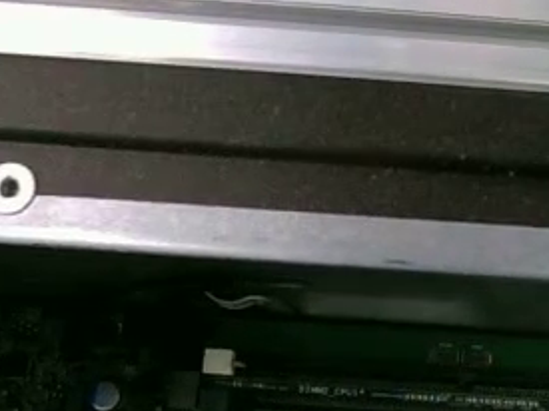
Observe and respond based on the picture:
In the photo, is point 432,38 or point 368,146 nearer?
point 368,146

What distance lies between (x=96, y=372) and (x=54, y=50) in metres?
0.112

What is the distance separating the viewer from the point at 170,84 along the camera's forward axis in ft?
0.258

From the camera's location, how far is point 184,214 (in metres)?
0.077

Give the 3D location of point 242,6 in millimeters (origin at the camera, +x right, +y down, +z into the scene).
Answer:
(-10, -67, 273)

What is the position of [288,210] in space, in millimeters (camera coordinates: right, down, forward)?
(1, 0, 76)

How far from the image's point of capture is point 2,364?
0.750 feet

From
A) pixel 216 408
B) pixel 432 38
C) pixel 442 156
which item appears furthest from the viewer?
pixel 432 38

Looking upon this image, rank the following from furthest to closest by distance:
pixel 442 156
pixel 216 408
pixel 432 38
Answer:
pixel 432 38 → pixel 216 408 → pixel 442 156

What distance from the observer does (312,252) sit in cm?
7.5

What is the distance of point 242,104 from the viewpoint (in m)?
0.077

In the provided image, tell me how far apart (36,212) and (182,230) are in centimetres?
1.4

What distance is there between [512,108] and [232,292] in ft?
0.515

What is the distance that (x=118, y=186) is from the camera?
3.10 inches

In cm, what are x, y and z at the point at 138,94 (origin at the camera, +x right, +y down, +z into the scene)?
(-1.3, -1.1, 7.9)

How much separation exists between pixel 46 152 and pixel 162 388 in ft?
0.498

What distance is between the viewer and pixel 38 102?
80 mm

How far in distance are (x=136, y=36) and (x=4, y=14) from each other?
45mm

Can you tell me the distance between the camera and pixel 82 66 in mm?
80

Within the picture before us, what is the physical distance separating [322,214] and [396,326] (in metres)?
0.147

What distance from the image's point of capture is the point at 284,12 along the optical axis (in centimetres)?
27.1
